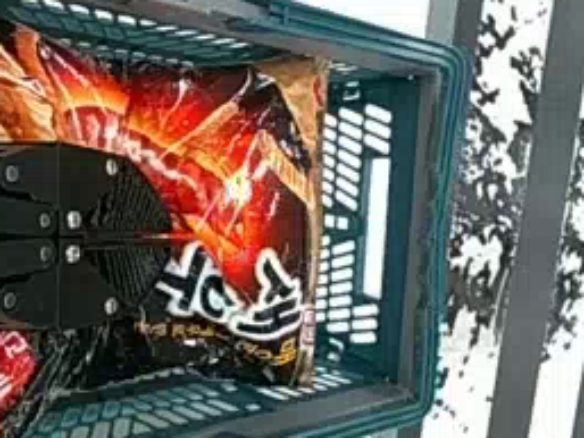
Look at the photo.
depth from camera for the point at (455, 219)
1.65 m

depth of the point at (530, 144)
1.85 m

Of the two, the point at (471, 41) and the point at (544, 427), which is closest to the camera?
the point at (471, 41)

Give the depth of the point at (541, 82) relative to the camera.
1.84 m

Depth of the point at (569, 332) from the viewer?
2.16 m

